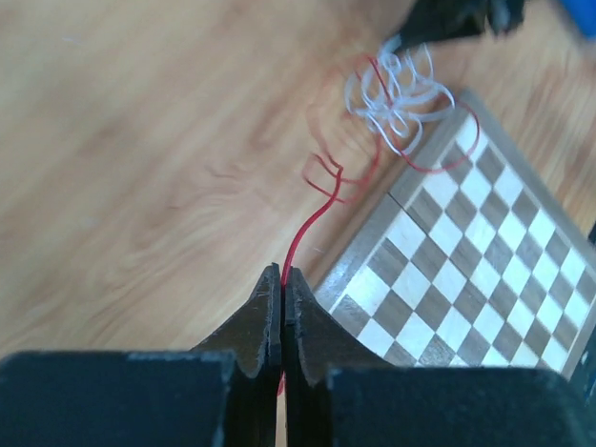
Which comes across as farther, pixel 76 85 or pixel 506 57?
pixel 506 57

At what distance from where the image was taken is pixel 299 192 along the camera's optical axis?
1.124 feet

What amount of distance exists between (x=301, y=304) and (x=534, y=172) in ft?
1.332

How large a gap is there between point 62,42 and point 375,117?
25.4 centimetres

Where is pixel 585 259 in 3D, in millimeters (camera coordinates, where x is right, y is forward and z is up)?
(311, 450, -39)

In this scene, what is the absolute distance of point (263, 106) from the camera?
0.334 metres

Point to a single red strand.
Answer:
(309, 224)

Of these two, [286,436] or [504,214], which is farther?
[504,214]

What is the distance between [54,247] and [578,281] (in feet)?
1.620

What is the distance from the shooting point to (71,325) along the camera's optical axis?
0.269 m

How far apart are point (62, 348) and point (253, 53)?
25.9cm

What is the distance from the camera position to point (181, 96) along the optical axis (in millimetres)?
307

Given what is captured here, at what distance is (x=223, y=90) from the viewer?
321 millimetres

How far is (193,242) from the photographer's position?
0.304m

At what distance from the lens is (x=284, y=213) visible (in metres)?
0.336

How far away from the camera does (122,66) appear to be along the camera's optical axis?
0.291m

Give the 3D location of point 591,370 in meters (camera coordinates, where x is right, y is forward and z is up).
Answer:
(0.334, 0.471, -0.167)

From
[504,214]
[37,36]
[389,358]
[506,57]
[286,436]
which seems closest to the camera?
[286,436]
